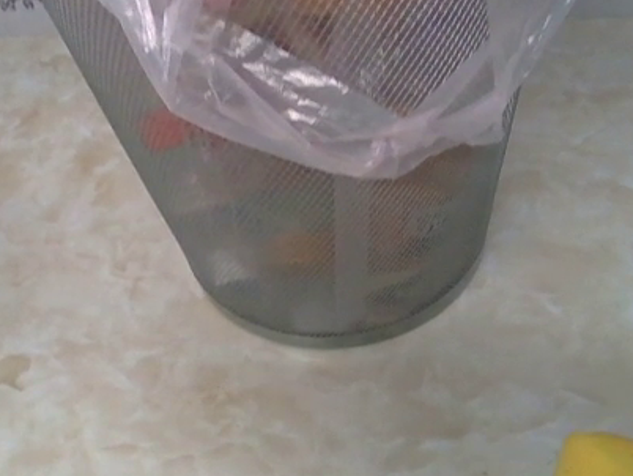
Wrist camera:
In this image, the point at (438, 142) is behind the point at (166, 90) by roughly 0.056 metres.
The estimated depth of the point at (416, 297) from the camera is 0.369 metres.
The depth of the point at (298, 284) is 0.339 metres.
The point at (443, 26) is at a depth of 0.207 metres.
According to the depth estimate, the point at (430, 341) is 0.393 metres from the camera.
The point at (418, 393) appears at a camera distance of 0.371 metres.
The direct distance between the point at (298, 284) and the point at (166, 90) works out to 0.179 metres.
